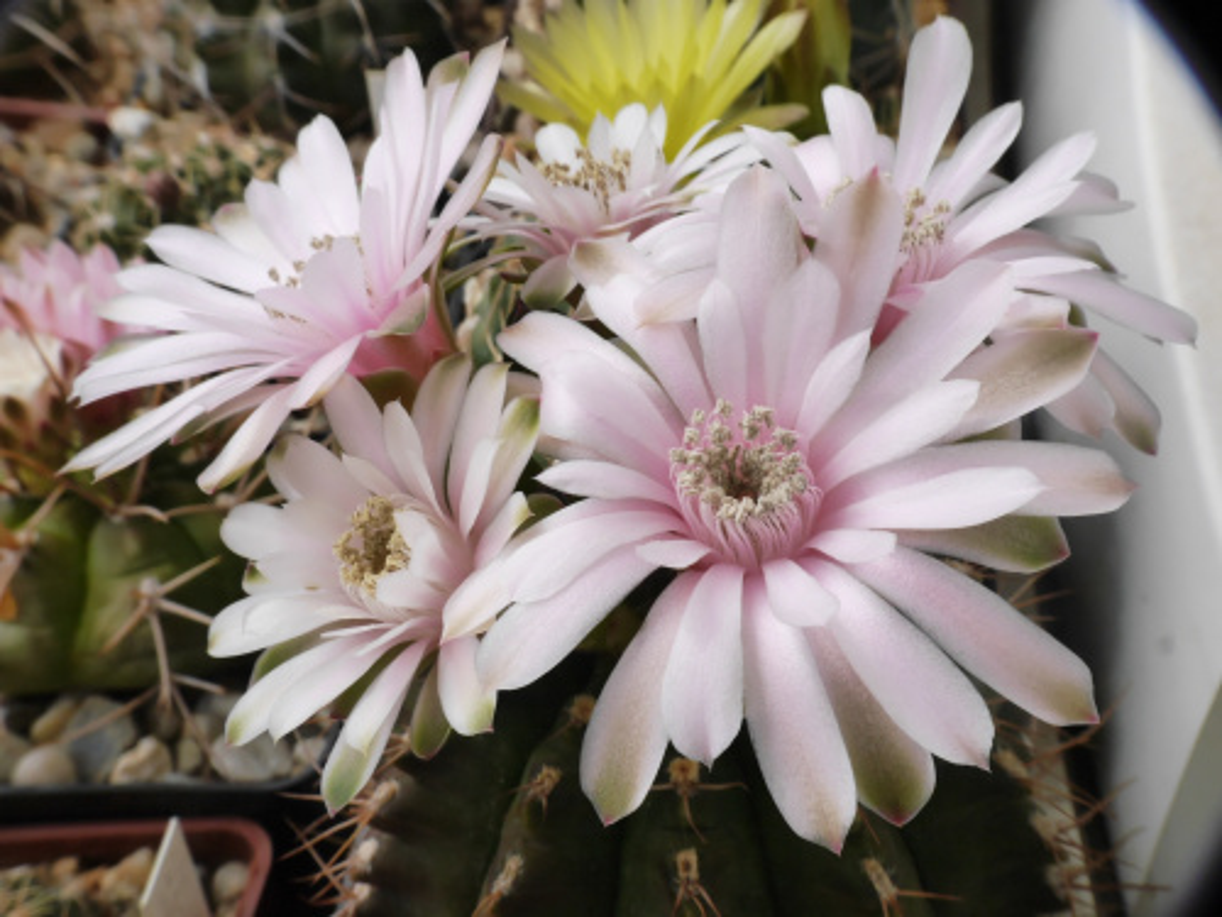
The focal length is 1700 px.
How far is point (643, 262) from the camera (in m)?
0.174
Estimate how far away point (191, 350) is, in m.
0.186
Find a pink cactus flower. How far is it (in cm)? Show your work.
Position in the image: (790, 522)
Edges: (727, 194), (839, 844)
Apparent size = sqrt((839 - 727)^2 + (844 - 194)^2) = 660 px
Physical size: about 6.0 cm
Distance = focal length * physical size / apparent size = 1700 * 6.0 / 660 = 15.5 cm
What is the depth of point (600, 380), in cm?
16.1
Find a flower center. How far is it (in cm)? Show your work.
Position in the image: (744, 482)
Edges: (700, 412), (785, 551)
Apparent size = sqrt((785 - 700)^2 + (551 - 412)^2) = 163 px
Physical size: about 1.5 cm
Distance = focal length * physical size / apparent size = 1700 * 1.5 / 163 = 15.6 cm
